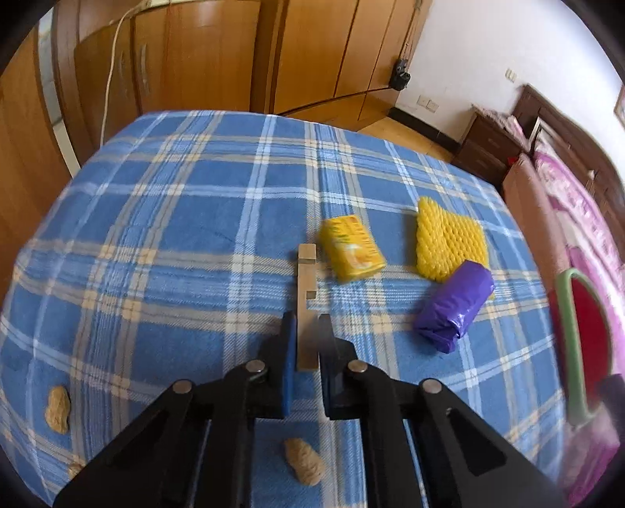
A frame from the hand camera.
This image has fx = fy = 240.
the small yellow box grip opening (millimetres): 30
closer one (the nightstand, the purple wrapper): purple wrapper
